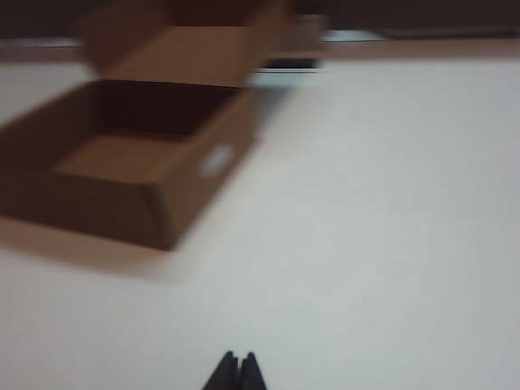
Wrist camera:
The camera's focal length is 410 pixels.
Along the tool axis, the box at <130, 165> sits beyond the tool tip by 13 in.
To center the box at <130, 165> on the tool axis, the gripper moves 6 in left and 4 in down.
